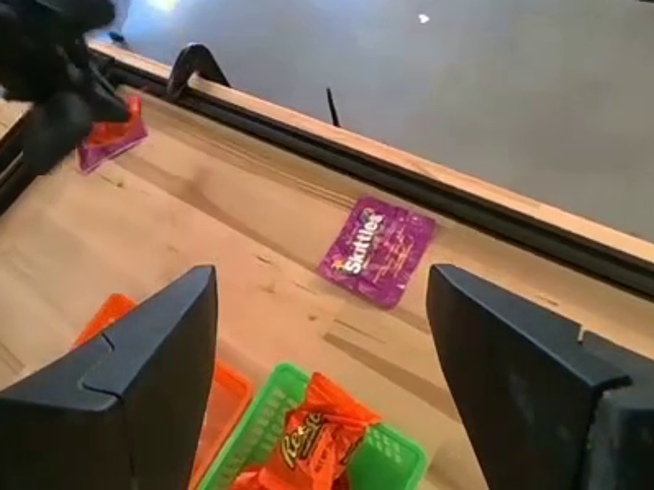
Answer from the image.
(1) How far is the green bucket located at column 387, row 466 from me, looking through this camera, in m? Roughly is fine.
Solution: about 0.34 m
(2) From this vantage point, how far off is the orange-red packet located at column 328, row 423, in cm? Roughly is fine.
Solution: about 33 cm
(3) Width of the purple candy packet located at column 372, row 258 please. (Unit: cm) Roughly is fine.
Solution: about 7 cm
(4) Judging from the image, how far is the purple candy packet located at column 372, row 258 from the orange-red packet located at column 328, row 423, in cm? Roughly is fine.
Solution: about 15 cm
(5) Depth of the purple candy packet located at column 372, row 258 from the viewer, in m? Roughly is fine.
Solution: about 0.44 m
